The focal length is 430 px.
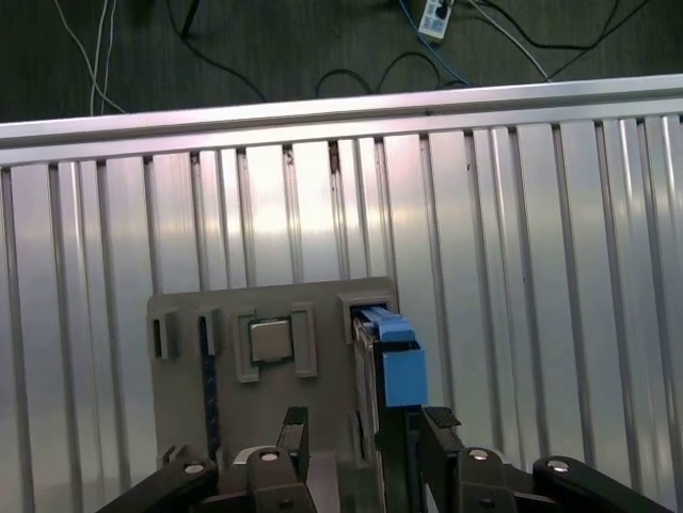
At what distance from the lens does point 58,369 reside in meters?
0.35

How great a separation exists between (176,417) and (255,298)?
117mm

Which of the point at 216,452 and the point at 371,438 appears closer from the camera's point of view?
the point at 371,438

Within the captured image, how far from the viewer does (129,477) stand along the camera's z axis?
0.35 meters

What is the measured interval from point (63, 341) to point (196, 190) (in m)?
0.17

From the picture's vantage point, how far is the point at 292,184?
1.217ft

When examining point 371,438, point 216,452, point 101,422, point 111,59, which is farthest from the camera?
point 111,59

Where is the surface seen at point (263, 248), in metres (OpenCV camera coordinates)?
(-0.065, -0.011, 0.363)

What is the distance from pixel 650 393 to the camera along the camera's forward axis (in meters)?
0.37

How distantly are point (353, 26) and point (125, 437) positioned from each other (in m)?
1.23

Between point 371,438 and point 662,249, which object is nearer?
point 371,438

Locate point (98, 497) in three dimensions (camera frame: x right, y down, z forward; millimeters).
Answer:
(-201, 197, 350)

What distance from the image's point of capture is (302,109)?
14.48 inches

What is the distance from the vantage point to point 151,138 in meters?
0.37

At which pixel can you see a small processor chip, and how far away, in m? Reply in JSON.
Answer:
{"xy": [271, 340], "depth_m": 0.343}

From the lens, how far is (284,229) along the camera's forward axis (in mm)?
364

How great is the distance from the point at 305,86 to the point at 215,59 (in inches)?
10.74

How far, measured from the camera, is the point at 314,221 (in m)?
0.37
